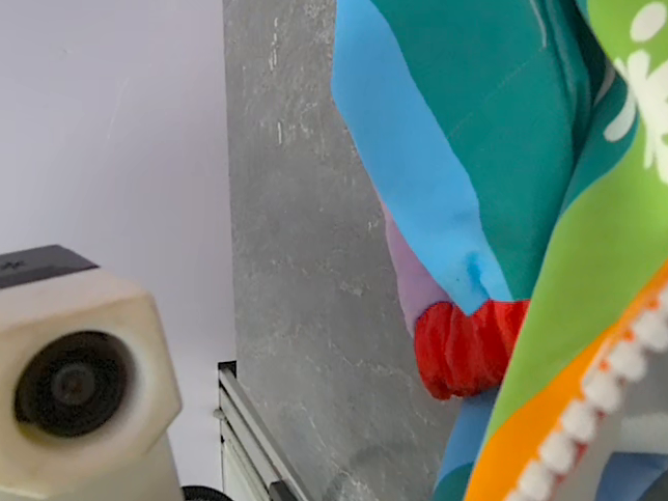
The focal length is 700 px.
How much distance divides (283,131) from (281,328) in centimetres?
13.5

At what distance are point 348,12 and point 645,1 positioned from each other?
0.308 feet

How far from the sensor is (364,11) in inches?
7.55

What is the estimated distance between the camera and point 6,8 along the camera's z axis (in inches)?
24.90

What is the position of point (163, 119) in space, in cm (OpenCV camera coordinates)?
(-15.2, -11.3, 68.3)

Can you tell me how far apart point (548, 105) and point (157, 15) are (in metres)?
0.576

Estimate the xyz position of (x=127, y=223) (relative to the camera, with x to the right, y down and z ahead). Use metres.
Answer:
(-0.188, -0.022, 0.692)

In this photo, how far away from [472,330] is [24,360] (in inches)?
4.62

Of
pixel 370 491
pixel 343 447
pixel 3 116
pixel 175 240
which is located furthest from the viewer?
pixel 175 240

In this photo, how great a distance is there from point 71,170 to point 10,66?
0.299 feet

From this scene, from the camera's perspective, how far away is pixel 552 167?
0.157 metres

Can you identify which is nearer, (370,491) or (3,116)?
(370,491)

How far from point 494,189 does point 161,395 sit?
0.087 m

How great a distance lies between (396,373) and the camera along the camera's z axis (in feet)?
1.096

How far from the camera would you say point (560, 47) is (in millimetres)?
152

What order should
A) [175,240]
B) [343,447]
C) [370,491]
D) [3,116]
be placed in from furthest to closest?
1. [175,240]
2. [3,116]
3. [343,447]
4. [370,491]

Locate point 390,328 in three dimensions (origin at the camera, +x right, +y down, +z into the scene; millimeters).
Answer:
(30, 36, 337)

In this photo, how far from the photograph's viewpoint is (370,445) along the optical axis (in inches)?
14.67

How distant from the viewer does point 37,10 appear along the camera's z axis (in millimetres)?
640

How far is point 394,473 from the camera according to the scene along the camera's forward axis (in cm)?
34.5

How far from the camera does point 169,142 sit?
2.258ft
